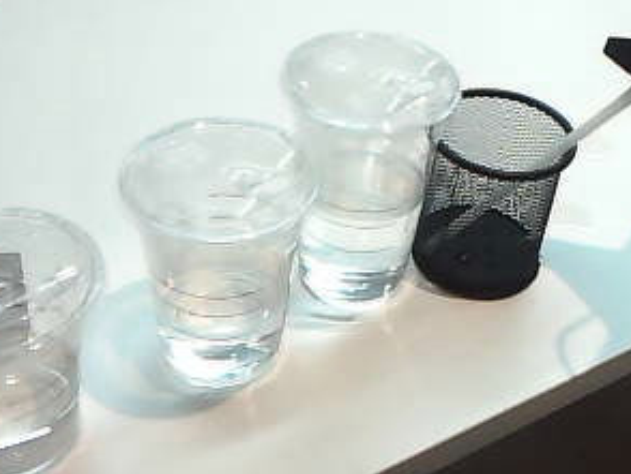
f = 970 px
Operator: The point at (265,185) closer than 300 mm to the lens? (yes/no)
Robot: no
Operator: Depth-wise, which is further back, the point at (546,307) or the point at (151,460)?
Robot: the point at (546,307)
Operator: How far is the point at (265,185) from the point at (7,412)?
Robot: approx. 150 mm
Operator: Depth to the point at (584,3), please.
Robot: approx. 902 mm
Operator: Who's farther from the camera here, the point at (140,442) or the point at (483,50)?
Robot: the point at (483,50)
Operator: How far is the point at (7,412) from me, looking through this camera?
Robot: approx. 459 mm
